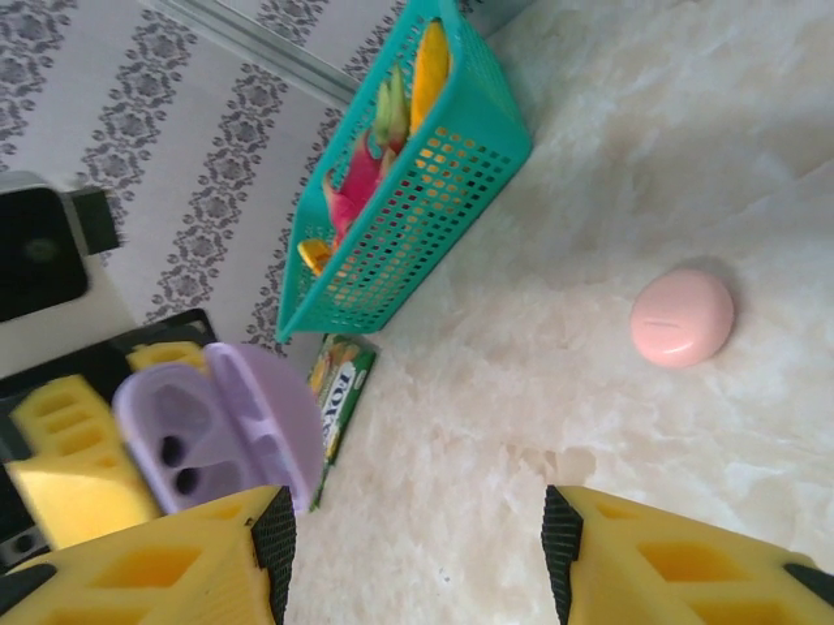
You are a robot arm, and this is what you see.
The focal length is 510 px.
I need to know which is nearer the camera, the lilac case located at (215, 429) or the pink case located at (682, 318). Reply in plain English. Out of the lilac case located at (215, 429) and the pink case located at (682, 318), closest to the camera is the lilac case.
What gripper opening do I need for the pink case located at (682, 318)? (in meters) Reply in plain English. A gripper closing on the pink case located at (682, 318) needs an opening of about 0.047 m.
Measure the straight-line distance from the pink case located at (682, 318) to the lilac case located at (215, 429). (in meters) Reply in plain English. The straight-line distance between the pink case located at (682, 318) and the lilac case located at (215, 429) is 0.206 m.
